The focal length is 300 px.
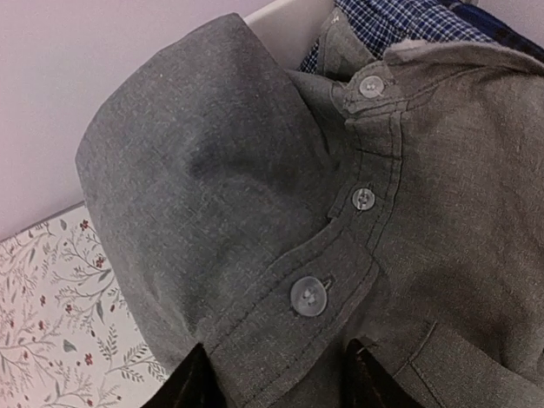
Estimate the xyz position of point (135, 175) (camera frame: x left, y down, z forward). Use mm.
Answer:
(52, -11, 105)

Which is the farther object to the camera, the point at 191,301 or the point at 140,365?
the point at 140,365

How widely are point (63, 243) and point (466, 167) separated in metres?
0.49

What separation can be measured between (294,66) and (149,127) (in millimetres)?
176

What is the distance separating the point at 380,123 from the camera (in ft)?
0.43

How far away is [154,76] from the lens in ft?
0.39

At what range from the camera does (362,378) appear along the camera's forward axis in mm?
67

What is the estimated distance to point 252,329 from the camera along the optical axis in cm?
7.3

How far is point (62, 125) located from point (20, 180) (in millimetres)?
151

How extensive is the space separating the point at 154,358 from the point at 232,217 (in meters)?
0.28

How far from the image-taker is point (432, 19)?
5.11 inches

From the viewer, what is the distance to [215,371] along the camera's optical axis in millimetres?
72

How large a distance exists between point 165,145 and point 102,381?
344mm

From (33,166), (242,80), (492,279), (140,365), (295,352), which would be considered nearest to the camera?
(295,352)

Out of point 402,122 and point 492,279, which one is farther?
point 402,122

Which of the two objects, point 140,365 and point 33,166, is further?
point 33,166

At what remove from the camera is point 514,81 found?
0.307 ft

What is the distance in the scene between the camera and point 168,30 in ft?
0.73

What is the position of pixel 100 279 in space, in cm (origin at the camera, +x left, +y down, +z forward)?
(22.5, 10.0, 33.6)

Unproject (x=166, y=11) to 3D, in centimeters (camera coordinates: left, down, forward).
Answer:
(9.1, -16.5, 20.6)

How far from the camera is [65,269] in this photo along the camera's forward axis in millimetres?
359

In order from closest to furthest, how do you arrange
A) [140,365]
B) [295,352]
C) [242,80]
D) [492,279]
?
[295,352] → [492,279] → [242,80] → [140,365]

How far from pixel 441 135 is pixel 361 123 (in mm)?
39
